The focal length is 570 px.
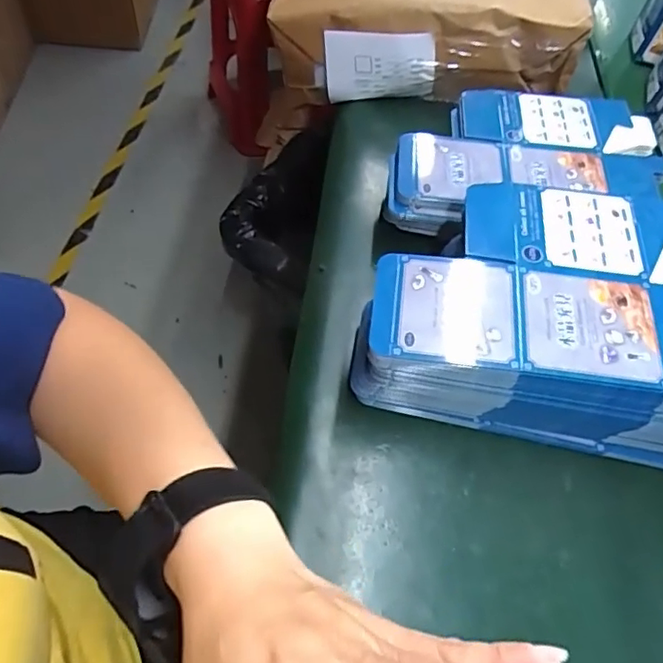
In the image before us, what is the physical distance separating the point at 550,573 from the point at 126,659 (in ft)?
0.928

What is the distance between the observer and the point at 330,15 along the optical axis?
1.791ft

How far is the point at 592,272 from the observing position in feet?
1.268

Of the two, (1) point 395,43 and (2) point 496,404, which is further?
(1) point 395,43

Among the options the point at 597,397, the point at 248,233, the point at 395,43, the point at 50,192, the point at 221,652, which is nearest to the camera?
the point at 221,652

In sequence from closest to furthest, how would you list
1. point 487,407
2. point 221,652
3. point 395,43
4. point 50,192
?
point 221,652 < point 487,407 < point 395,43 < point 50,192

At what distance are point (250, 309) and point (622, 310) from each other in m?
0.953

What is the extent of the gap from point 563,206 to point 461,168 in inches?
4.12

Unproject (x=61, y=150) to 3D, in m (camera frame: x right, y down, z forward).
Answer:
(-0.696, -0.474, 1.473)

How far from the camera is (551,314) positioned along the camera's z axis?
36.9 cm

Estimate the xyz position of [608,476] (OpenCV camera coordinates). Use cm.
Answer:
(20.0, 10.2, 41.5)

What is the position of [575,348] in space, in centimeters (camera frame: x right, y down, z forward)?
(15.4, 0.9, 35.7)

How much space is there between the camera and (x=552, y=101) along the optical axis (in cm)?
52.8

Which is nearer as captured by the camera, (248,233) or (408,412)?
(408,412)

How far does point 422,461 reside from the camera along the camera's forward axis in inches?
16.39

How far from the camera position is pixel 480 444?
1.393ft

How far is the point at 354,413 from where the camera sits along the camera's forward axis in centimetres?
43.2

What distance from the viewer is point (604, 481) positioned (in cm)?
41.4

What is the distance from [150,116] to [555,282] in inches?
59.30

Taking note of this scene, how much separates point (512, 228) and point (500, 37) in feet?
0.842

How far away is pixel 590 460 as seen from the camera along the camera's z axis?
42.1cm

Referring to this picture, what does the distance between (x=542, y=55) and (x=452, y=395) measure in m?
0.370

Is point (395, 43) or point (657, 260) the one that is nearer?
point (657, 260)
